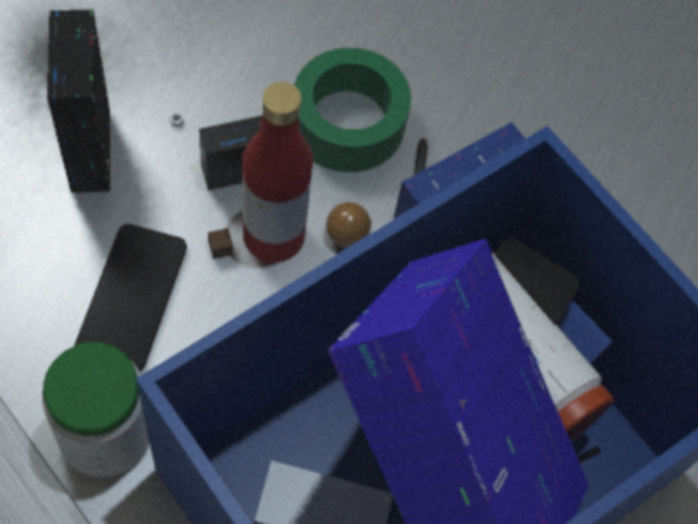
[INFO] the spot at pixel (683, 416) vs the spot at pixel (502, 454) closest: The spot at pixel (502, 454)
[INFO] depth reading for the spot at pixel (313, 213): 47 inches
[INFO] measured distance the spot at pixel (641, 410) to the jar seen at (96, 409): 18 inches
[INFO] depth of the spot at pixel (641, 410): 42 inches
